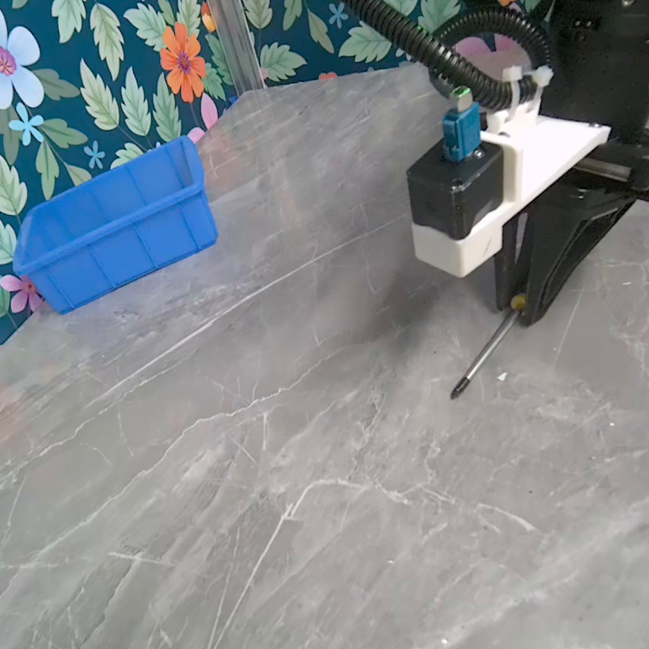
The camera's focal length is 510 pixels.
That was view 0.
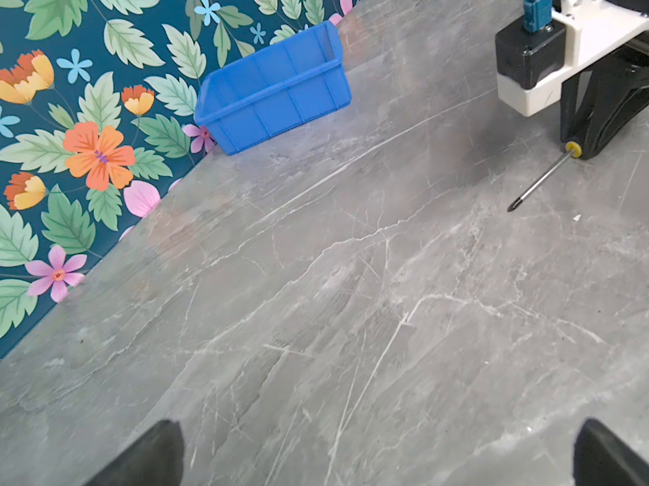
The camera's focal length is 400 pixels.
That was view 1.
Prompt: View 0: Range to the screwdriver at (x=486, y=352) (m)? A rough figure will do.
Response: 0.32

